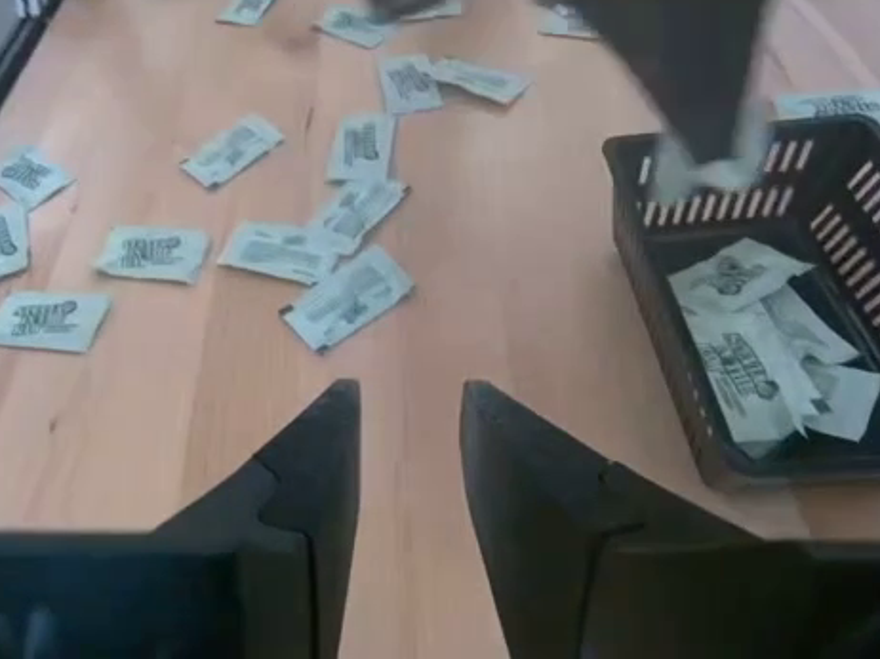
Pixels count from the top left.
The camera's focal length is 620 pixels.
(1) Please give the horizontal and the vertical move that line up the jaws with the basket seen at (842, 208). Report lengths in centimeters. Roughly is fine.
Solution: 21 to the right, then 1 up
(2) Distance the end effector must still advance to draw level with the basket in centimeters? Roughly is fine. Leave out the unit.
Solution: 18
